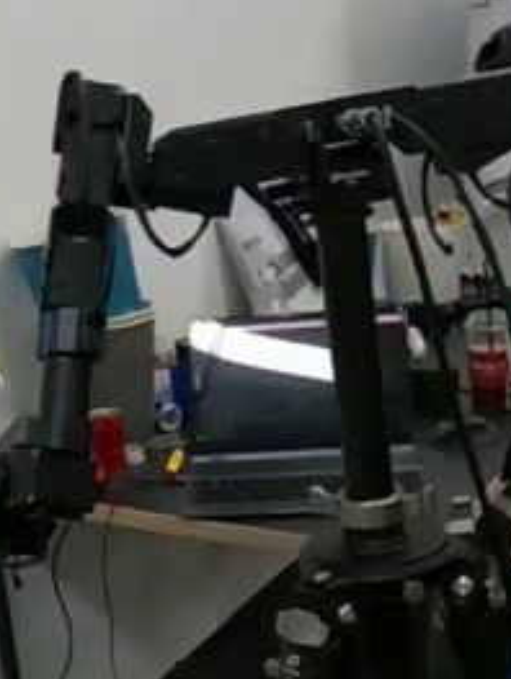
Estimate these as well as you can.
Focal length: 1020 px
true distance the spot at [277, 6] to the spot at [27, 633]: 1.60 metres
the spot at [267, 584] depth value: 2.65 metres
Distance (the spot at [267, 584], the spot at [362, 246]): 2.11 metres
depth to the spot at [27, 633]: 1.78 metres
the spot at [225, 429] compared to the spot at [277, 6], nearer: The spot at [225, 429]
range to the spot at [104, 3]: 2.00 metres
